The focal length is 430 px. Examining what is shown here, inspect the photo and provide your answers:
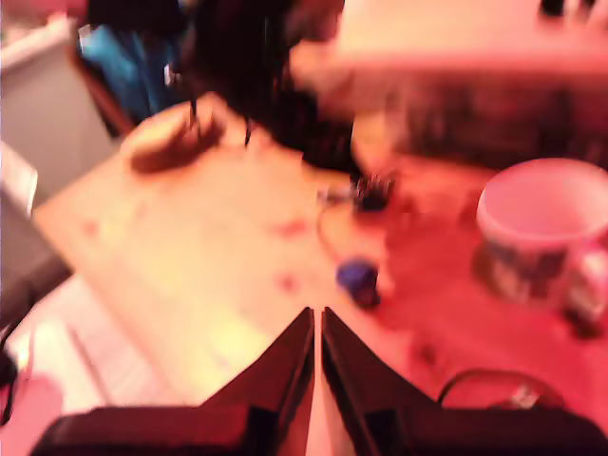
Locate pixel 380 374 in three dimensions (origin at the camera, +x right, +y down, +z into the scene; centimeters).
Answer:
(1.5, 3.0, 9.0)

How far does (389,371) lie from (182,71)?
31.9 centimetres

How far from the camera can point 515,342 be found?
0.32 m

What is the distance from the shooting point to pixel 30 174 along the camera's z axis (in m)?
1.73

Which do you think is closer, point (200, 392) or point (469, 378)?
point (469, 378)

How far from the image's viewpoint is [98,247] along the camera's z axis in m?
0.63

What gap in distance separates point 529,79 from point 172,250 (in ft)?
1.44

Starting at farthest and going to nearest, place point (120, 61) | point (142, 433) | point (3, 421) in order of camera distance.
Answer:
point (120, 61)
point (3, 421)
point (142, 433)

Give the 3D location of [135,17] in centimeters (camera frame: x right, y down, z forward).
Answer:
(-12.0, -14.5, 30.0)

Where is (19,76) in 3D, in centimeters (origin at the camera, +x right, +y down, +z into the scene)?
(-113.6, -59.5, 169.6)

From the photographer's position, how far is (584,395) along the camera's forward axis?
273 millimetres

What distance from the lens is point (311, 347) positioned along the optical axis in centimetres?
10.7

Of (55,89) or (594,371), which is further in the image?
(55,89)

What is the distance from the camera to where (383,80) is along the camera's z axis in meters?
0.53

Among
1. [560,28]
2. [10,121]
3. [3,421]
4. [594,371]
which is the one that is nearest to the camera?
[594,371]

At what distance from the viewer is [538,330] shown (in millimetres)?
316

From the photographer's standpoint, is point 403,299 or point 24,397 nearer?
point 403,299

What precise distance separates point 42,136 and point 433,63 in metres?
1.88

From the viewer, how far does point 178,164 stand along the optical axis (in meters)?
0.75

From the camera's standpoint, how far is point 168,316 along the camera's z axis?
1.518 feet

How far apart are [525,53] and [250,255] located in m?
0.33

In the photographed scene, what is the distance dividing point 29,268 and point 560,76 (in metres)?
2.25

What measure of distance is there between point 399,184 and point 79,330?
65.19 inches
